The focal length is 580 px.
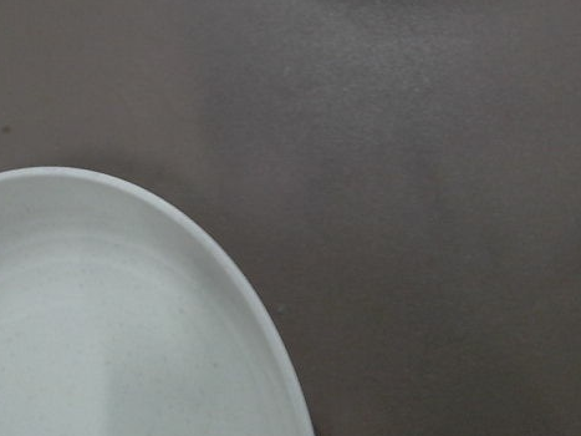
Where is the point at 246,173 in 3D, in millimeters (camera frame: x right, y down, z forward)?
(-16, -16, 205)

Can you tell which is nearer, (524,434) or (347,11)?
(524,434)

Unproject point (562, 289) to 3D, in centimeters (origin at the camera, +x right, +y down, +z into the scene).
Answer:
(8.1, 2.1, 17.6)

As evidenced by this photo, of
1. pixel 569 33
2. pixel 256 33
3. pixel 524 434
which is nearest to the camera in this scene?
pixel 524 434

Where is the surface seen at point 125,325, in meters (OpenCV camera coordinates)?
(-0.058, 0.037, 0.199)

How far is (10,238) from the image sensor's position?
207 mm

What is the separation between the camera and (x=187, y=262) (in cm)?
19.7

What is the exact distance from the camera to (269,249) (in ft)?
0.649

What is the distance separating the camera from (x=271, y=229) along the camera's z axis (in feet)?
0.653

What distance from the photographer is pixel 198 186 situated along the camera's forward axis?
0.208 m

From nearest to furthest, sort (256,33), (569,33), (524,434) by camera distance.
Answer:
(524,434)
(569,33)
(256,33)

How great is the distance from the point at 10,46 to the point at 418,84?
173 mm

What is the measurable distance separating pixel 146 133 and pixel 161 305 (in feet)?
0.219

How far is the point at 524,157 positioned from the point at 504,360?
6.3 cm

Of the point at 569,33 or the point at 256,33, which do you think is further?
the point at 256,33

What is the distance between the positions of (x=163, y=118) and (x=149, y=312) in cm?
7.3

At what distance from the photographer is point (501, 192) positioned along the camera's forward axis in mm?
186

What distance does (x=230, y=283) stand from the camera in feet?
0.631

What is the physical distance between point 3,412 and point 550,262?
0.194m

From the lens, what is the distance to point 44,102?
0.231 metres

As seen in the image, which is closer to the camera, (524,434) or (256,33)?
(524,434)

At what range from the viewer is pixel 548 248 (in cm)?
17.9

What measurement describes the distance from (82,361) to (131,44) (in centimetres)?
12.4
